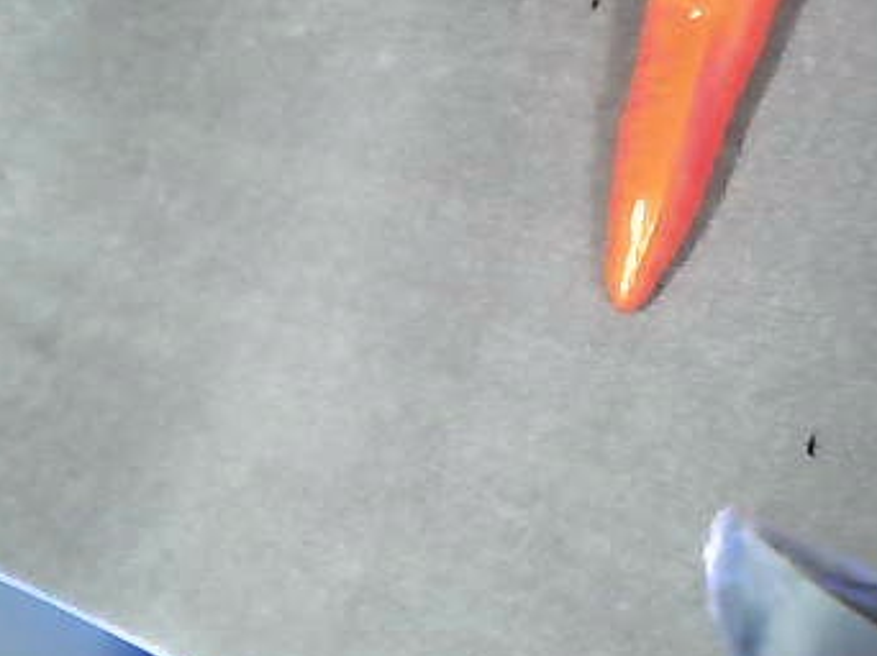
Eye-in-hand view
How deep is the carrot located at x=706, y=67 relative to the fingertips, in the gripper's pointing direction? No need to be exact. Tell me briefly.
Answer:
23 centimetres from the fingertips.
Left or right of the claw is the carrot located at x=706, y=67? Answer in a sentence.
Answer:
That's right.
